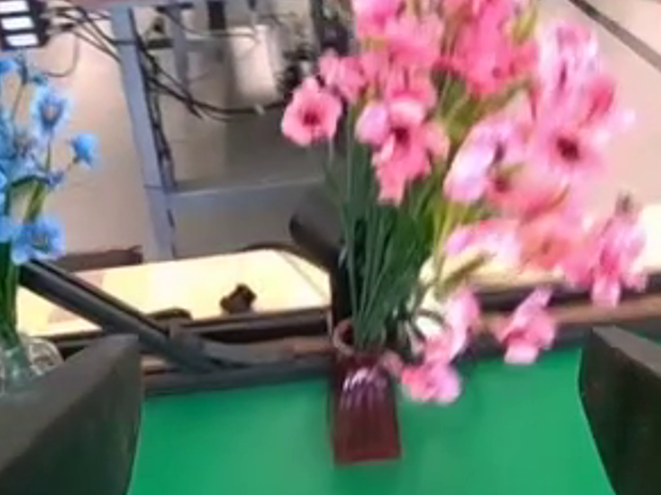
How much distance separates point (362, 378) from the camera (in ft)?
1.755

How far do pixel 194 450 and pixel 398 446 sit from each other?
16.3cm

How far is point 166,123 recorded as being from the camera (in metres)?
2.189

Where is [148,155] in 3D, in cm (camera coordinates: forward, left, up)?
(193.8, 48.5, 24.5)

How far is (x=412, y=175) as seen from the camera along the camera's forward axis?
0.311m

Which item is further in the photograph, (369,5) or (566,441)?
(566,441)

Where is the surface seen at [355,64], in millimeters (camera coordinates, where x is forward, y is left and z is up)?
(324, -10, 80)

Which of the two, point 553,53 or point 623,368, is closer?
point 623,368

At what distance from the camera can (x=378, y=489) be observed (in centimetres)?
55.3

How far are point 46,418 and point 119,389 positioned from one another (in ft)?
0.058

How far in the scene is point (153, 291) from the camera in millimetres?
736

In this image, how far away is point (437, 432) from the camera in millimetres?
593

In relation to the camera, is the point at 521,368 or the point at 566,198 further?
the point at 521,368

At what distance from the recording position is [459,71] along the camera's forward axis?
33.2 centimetres

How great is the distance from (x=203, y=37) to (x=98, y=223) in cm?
106.2

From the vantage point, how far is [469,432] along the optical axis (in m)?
0.592

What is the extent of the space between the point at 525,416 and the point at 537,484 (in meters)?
0.064
